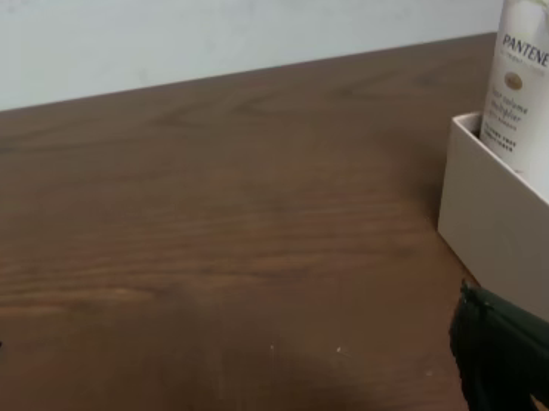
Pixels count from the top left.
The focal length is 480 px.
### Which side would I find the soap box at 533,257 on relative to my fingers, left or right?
right

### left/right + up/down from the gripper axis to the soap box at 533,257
right by 6.1 in; down by 3.1 in

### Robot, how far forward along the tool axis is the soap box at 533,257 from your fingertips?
4.5 in

